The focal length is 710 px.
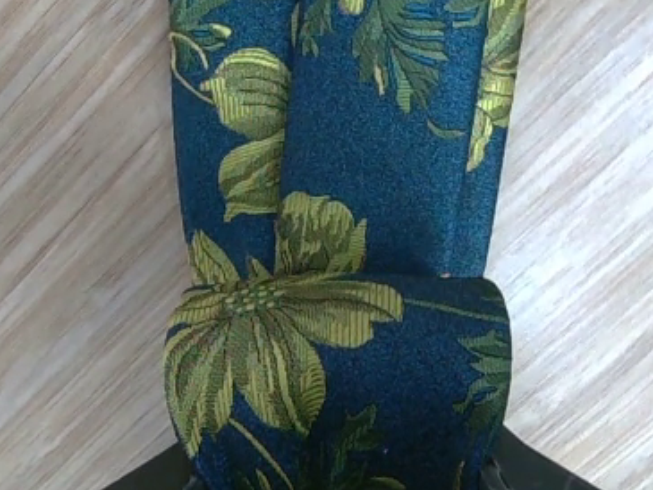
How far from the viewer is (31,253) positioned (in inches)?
5.69

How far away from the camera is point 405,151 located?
124 millimetres

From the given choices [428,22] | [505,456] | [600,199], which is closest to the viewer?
[505,456]

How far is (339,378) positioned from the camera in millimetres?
95

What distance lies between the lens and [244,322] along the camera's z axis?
10.0cm

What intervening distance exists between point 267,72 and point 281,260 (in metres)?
0.033

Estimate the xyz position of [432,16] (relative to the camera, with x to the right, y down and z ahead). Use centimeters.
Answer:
(1.8, -3.8, 11.9)

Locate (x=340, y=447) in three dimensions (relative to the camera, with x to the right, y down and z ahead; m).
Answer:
(0.002, 0.028, 0.095)

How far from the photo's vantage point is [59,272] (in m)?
0.145

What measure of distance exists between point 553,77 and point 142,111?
0.079m

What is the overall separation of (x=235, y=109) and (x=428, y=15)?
0.122ft

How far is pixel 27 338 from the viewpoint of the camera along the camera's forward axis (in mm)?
149

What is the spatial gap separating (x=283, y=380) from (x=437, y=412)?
0.022 m

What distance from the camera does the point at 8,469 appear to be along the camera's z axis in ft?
0.512

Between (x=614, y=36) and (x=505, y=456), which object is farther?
(x=614, y=36)

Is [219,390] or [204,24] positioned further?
[204,24]

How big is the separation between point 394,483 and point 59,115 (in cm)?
9.3

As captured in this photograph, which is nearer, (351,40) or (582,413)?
(351,40)

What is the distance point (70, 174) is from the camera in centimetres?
14.1

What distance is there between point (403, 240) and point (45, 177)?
0.232ft

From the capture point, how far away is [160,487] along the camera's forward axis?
0.087 meters

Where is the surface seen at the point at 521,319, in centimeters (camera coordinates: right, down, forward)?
(4.1, 1.6, 14.6)

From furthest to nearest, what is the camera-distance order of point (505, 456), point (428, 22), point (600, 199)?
point (600, 199) > point (428, 22) > point (505, 456)
